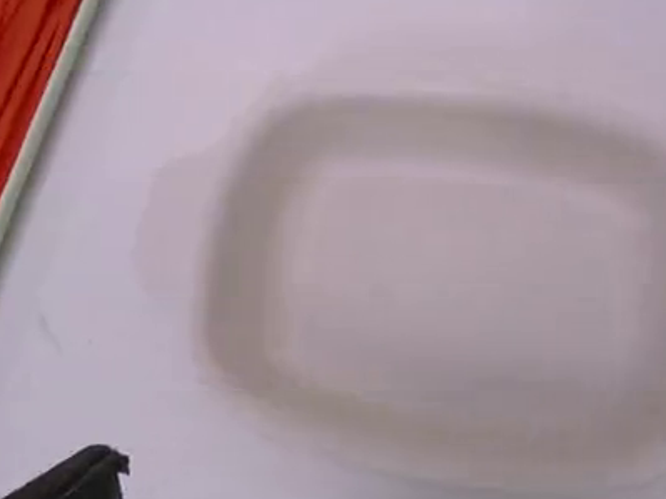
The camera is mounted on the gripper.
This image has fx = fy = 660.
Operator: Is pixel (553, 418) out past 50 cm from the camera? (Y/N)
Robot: N
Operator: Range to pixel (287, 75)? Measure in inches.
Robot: Somewhere near 12.2 in.
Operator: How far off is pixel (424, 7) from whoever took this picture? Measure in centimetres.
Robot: 30.8 cm or so.
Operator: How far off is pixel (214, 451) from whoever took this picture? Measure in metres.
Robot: Estimated at 0.273 m.
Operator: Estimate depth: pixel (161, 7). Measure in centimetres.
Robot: It's 33.3 cm away.
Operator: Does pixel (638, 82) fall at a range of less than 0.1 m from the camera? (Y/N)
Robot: N
